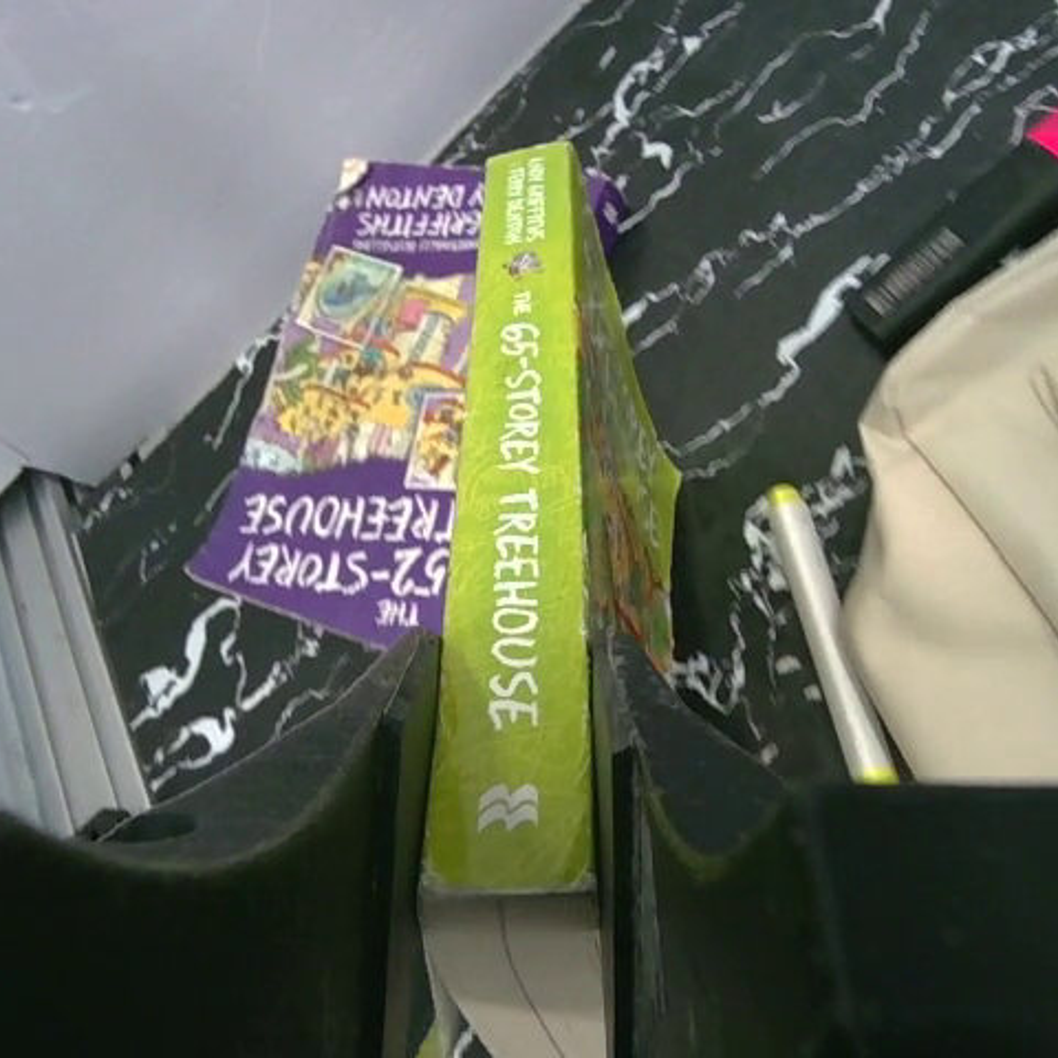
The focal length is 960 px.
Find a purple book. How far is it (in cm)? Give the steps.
Pixel: (327, 538)
Edge pixels: (306, 619), (470, 167)
Span in the image = √((470 − 306)² + (619 − 167)²) = 481 px
Physical span ≈ 19.5 cm
Distance from the camera = focal length × physical span / span in the image = 960 × 19.5 / 481 = 38.9 cm
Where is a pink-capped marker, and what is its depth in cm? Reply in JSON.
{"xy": [1034, 188], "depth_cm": 29.0}
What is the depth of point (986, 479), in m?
0.257
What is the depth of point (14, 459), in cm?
51.6
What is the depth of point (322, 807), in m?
0.076
